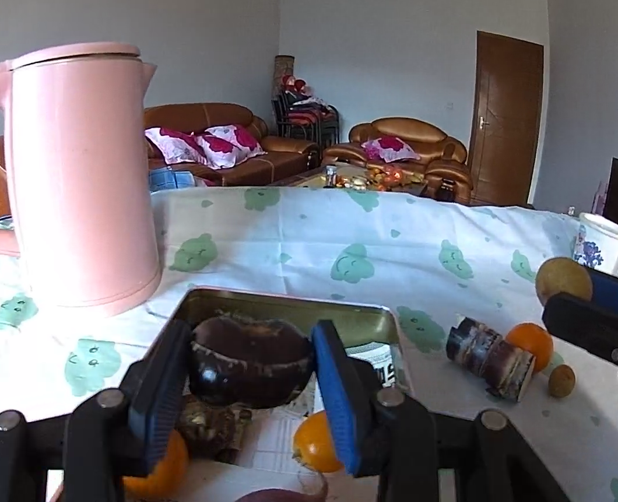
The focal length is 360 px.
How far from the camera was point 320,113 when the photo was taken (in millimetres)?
3922

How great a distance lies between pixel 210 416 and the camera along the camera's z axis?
6.57 inches

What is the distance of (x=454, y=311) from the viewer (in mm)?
333

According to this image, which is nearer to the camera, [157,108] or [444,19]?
[157,108]

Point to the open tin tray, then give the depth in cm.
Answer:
(377, 316), 24.7 cm

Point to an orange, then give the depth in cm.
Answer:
(530, 343), 24.1 cm

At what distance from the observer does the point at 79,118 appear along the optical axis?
20.6 centimetres

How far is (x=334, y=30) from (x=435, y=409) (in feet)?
15.425

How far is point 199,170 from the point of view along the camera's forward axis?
213.1 cm

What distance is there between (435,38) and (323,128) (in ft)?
5.995

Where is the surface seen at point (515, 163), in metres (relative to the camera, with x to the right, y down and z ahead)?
(2.556, -1.014, 3.739)

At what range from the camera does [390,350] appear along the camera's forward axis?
0.234 metres

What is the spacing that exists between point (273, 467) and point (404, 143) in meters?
3.660

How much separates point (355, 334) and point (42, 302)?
26.8cm

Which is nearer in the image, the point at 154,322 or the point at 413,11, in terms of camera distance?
the point at 154,322

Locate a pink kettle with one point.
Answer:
[83,179]

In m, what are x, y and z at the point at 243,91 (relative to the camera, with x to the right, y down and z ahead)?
(-0.710, -1.841, 3.767)

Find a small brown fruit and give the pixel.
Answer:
[561,381]

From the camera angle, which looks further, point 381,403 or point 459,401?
point 459,401

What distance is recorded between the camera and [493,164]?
384.3 centimetres

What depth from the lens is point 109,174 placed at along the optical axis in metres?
0.240
